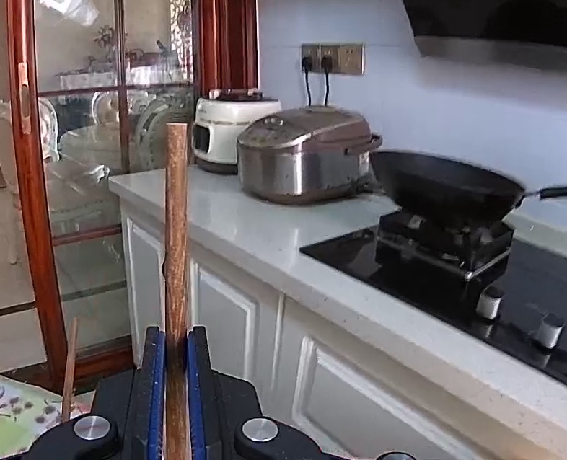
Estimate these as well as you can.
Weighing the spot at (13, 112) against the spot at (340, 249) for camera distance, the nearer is the spot at (340, 249).
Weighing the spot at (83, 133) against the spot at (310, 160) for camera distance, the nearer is the spot at (310, 160).
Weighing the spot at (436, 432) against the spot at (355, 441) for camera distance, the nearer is the spot at (436, 432).
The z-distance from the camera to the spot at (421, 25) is 0.913 m.
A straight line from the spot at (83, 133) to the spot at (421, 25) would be 1.089 m long.
